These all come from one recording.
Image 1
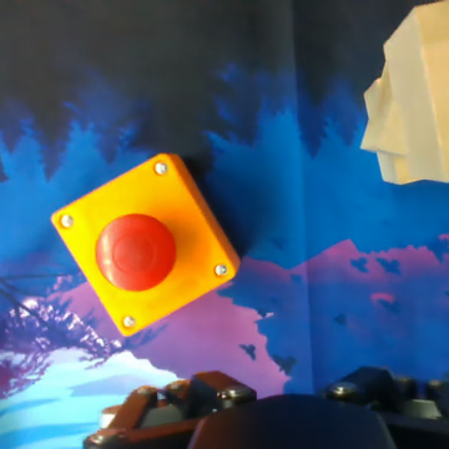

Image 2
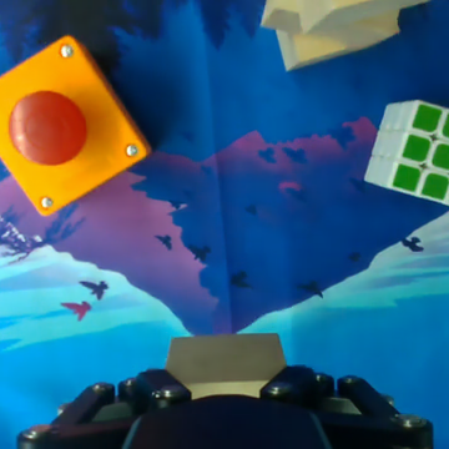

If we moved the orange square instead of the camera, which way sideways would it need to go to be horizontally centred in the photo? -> Right
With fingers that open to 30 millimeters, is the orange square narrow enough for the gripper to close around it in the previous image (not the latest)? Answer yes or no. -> No
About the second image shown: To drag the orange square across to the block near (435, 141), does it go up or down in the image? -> Down
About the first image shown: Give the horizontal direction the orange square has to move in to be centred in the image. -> Right
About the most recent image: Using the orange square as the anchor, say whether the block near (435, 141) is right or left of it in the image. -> Right
